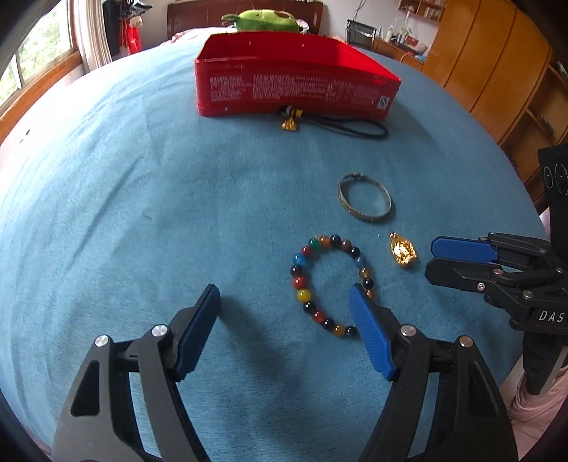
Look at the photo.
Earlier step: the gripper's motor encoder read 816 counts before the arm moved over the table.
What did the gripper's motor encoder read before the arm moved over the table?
It read 816 counts.
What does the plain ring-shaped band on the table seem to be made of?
Metal
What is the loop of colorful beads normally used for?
Wearing as jewelry
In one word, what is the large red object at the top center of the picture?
Box
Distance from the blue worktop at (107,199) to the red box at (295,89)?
Close to 215 millimetres.
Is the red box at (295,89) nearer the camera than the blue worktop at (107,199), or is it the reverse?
The blue worktop is closest.
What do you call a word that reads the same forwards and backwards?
A palindrome
